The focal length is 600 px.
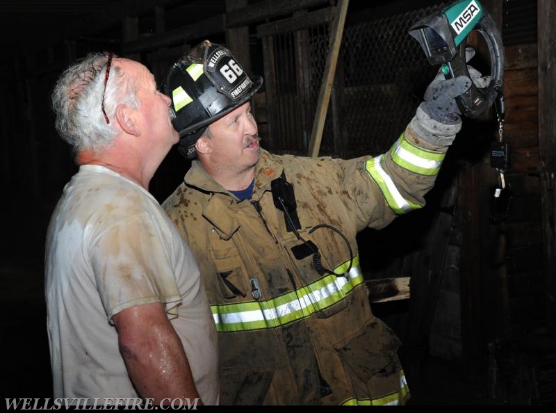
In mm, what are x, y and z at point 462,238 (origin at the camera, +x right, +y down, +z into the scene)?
(1497, 262, 4891)

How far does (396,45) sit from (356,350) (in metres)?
3.01

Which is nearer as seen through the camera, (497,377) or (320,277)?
(320,277)

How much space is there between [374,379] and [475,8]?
5.37 ft

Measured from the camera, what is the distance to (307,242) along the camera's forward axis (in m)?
2.66

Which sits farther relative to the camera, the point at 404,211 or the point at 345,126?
the point at 345,126

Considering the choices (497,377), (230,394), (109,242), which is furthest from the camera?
(497,377)

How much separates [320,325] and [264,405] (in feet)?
1.33

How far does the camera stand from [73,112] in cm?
197

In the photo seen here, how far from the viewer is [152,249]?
181cm

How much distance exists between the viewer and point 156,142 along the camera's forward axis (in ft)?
6.82

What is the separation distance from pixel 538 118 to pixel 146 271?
10.2 ft

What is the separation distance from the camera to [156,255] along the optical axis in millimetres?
1810

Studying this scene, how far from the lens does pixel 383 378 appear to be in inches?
104

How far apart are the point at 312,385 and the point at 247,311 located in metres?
0.42

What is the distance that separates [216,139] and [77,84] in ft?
3.11

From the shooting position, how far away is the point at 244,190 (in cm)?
288

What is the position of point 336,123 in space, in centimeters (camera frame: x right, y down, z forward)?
(52, -74, 534)

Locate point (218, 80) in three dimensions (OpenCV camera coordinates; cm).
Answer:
(-27, -57, 273)

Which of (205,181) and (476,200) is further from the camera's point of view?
(476,200)

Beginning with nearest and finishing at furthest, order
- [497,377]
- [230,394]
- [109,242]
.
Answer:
[109,242] → [230,394] → [497,377]

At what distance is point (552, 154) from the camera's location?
12.8ft

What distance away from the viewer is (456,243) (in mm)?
5055
